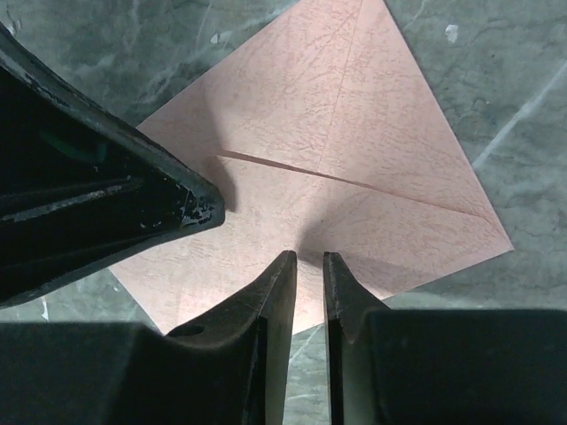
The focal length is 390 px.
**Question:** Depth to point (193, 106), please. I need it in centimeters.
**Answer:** 14.8 cm

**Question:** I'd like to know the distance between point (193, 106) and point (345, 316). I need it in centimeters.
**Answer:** 10.2 cm

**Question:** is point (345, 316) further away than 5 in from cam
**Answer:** no

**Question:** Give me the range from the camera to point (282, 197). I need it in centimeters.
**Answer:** 15.1 cm

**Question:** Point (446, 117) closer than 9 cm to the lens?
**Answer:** no

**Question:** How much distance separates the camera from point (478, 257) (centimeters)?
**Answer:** 13.6 cm

